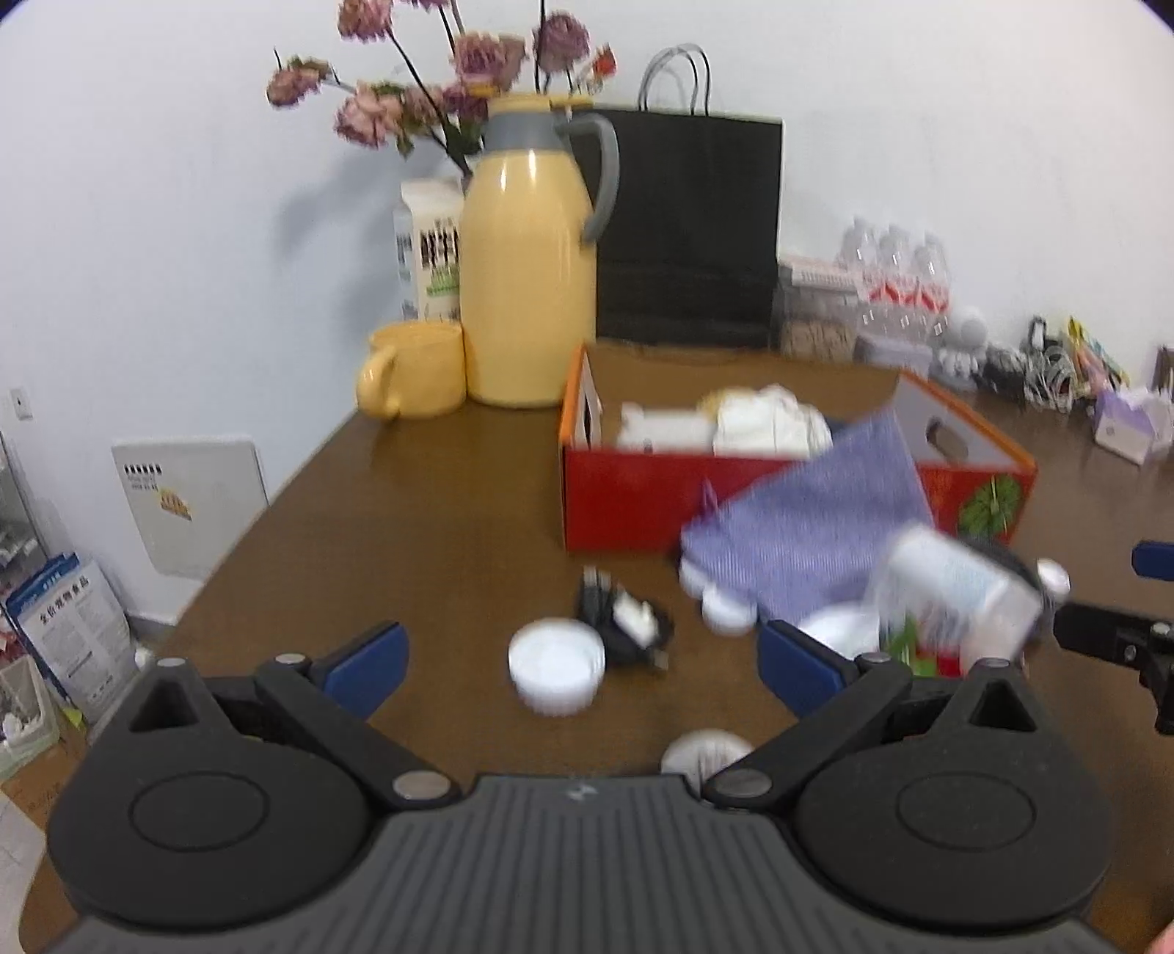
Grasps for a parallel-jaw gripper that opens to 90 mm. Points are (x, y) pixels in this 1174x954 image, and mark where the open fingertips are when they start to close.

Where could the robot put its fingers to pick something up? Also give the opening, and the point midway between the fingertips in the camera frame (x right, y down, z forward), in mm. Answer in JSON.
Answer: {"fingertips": [[514, 631], [674, 693]], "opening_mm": 83, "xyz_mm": [3, 78, 242]}

